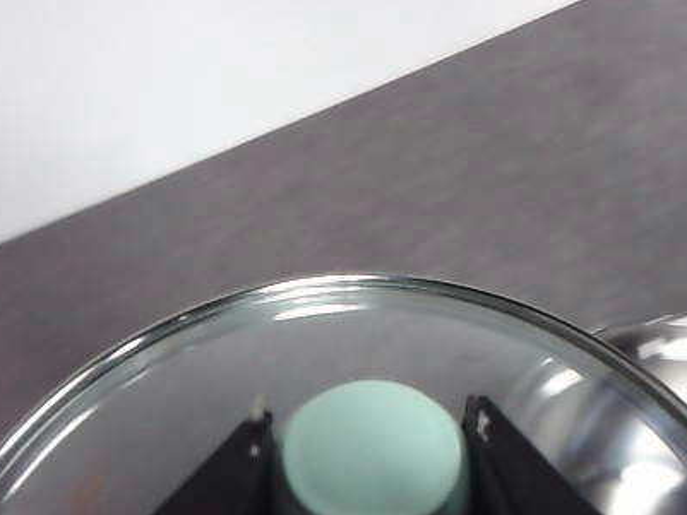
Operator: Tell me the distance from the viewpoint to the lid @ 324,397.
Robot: 10.9 cm
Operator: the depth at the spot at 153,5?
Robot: 55.6 cm
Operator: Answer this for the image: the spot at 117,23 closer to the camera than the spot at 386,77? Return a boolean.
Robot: true
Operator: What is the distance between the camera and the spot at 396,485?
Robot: 9.8 cm
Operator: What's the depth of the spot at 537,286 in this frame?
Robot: 52.9 cm
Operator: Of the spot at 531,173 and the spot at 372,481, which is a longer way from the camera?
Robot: the spot at 531,173
